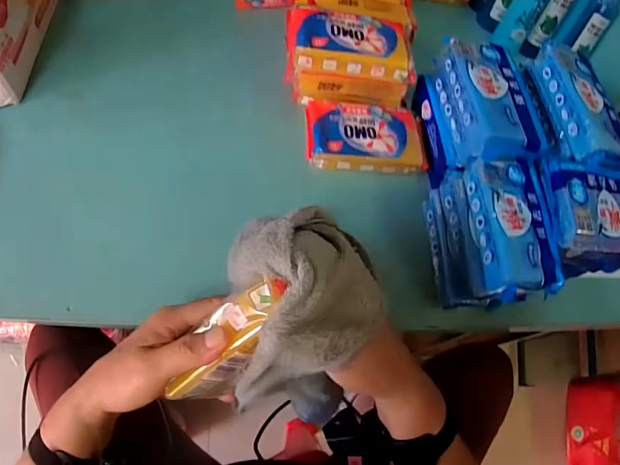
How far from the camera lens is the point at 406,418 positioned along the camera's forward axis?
28.2 cm

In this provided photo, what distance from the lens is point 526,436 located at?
0.920 metres

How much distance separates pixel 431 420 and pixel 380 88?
11.99 inches

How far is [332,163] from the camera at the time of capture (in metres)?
0.426

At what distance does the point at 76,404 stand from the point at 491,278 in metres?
0.331

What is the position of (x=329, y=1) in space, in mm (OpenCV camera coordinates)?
(36, -267, 460)

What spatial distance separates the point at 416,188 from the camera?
444 millimetres

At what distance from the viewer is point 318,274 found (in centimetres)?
24.5

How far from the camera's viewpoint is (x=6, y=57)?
1.236ft

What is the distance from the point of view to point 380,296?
27.4 cm

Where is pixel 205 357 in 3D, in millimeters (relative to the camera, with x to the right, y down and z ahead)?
(-62, 75, 249)

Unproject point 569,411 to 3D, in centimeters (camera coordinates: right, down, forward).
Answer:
(78.2, 46.2, 102.9)

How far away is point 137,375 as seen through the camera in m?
0.250

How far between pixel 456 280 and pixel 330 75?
0.219m

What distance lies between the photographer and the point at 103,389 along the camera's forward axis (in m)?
0.255
